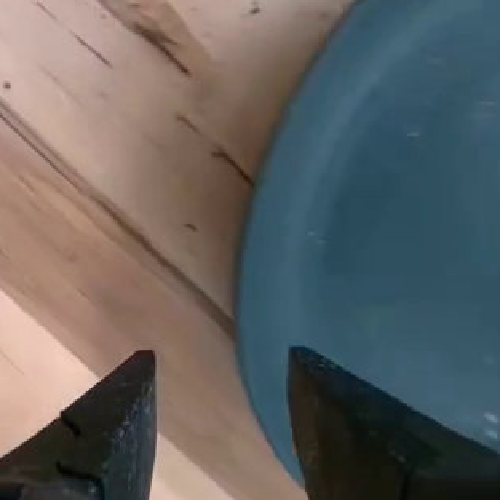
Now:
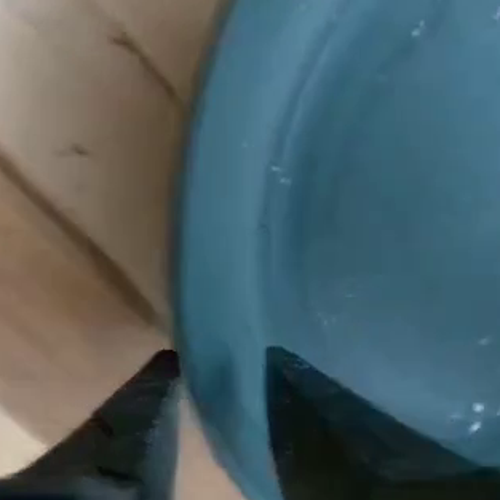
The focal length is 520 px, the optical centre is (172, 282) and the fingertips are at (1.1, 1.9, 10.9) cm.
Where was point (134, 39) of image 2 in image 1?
[229, 153]
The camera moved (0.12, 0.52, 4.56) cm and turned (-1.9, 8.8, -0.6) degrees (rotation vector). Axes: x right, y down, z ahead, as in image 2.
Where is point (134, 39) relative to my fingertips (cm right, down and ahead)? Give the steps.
Same point in image 1: (229, 153)
Lens distortion: small
Without the rotation = (229, 153) rotated by (1.9, -8.8, 0.6) degrees = (150, 135)
Disparity in y = 135 − 39 = 96 px
Pixels from centre = 135 − 282 = -147 px
Depth = (focal length × move down − pixels from centre × move ahead) ÷ disparity = (520 × 0.52 − (-147) × 4.56) ÷ 96 = (270.4 − (-670.32)) ÷ 96 = 940.72 ÷ 96 = 9.8 cm
Right of the camera = (x − centre x) × depth ÷ focal length = (134 − 172) × 9.8 ÷ 520 = -0.7 cm
Down from the camera = (y − centre y) × depth ÷ focal length = (39 − 282) × 9.8 ÷ 520 = -4.6 cm
From the fingertips = (right, down, depth) − fingertips = (-0.7, -4.6, 9.8) − (1.1, 1.9, 10.9) = (-1.8, -6.5, -1.1) cm
Between the fingers? no
